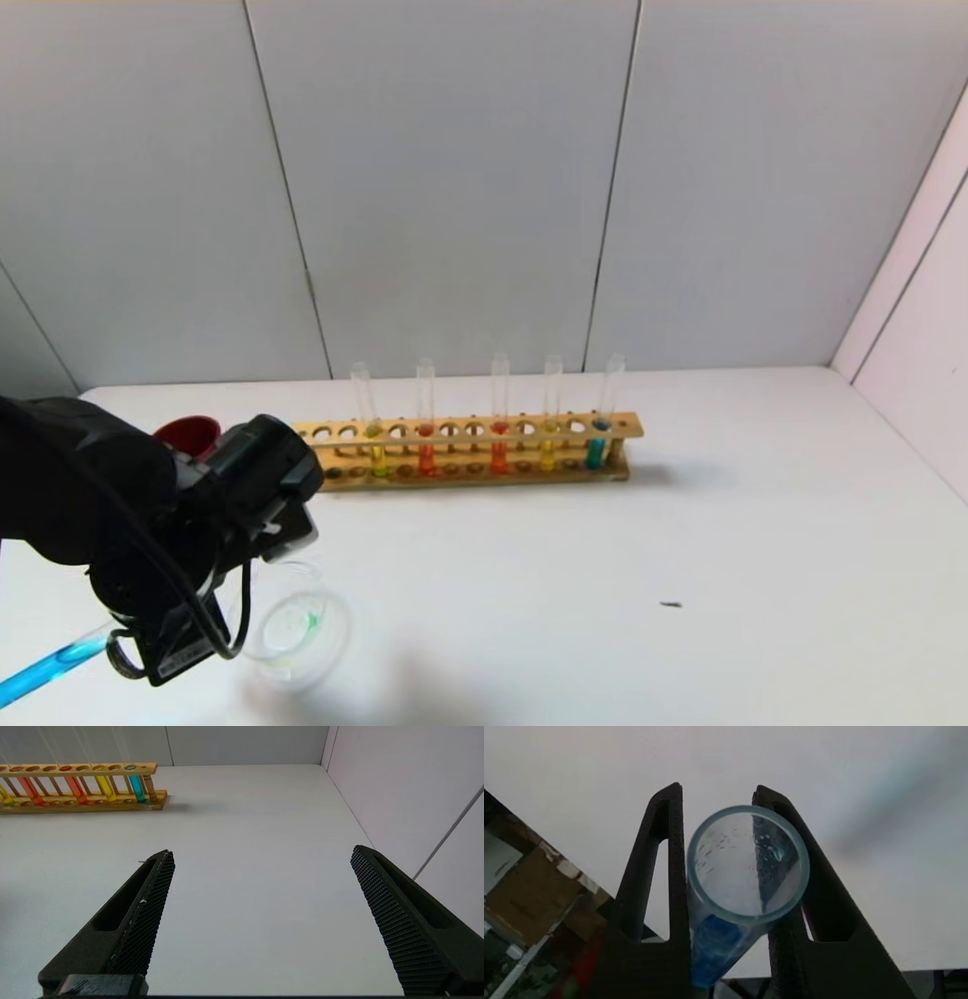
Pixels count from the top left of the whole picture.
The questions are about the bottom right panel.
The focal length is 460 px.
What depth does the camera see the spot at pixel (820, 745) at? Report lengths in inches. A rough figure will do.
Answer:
~8in
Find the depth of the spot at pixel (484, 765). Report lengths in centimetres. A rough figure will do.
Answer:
~38cm
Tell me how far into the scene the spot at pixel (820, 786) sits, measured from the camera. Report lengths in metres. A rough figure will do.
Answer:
~0.22m
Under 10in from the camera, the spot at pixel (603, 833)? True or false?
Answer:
false
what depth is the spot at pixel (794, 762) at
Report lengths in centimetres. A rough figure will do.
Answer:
~22cm
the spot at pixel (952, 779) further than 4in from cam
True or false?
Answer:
true
